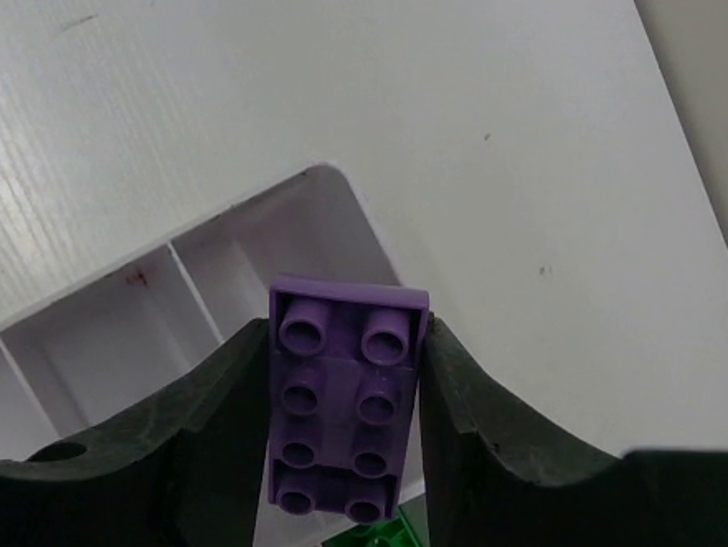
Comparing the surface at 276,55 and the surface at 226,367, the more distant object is the surface at 276,55.
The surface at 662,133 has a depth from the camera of 405 mm.
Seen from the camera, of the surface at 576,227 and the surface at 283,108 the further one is the surface at 576,227.
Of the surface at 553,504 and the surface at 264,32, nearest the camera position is the surface at 553,504.
